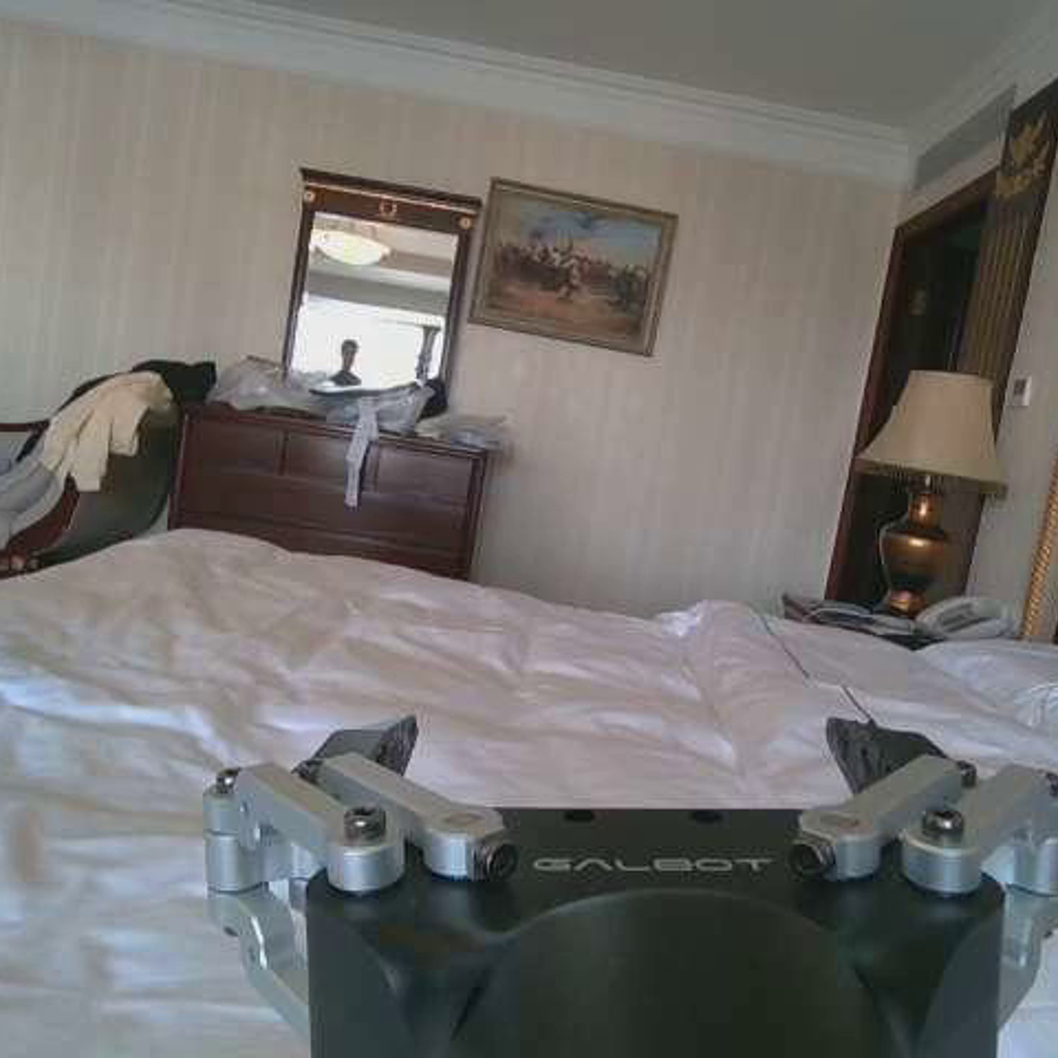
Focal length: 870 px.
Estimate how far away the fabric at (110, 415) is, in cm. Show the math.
Physical span: about 47.4 cm
Edges: (57, 473), (152, 372)
Apparent span = sqrt((152 - 57)^2 + (473 - 372)^2) = 139 px
Distance from the camera = focal length * physical span / apparent span = 870 * 47.4 / 139 = 296.7 cm
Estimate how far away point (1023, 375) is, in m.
2.564
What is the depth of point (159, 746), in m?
0.782
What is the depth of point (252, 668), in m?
1.035
